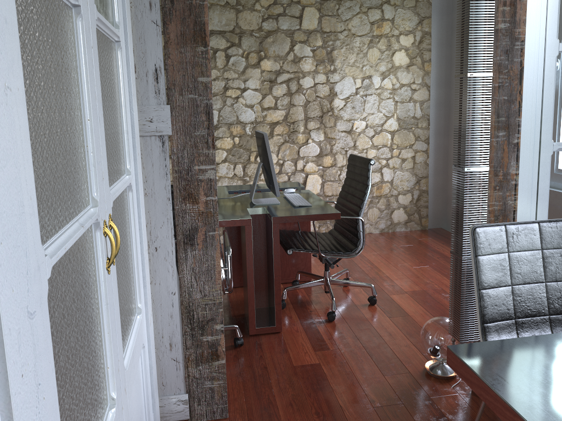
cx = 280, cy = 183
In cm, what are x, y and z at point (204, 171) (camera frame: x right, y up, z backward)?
(-32, 5, -200)

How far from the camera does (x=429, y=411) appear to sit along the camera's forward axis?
2191 mm

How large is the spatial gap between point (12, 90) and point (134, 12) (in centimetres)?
143

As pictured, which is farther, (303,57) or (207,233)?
(303,57)

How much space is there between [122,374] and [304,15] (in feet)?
13.9

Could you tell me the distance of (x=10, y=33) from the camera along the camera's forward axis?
0.58 meters

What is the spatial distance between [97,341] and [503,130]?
182cm

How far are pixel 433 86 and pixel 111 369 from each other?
4763 millimetres

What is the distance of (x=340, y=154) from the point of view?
5070mm

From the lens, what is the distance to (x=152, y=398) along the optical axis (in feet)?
5.63

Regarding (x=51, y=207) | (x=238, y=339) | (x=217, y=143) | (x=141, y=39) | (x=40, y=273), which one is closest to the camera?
(x=40, y=273)

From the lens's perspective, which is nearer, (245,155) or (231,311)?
(231,311)

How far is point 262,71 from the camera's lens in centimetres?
482

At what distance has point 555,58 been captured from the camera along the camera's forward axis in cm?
210

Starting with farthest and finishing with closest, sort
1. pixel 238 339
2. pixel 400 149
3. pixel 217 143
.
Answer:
pixel 400 149 → pixel 217 143 → pixel 238 339

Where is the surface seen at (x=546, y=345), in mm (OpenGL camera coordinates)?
(780, -477, -1426)

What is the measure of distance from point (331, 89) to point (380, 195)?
1.26 m

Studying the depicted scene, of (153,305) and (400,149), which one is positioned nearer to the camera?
(153,305)

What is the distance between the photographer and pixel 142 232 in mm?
1622

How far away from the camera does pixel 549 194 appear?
220 centimetres

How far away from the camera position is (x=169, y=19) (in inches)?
74.5

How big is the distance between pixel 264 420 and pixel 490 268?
3.87 ft

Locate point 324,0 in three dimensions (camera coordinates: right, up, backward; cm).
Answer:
(43, 182, -482)
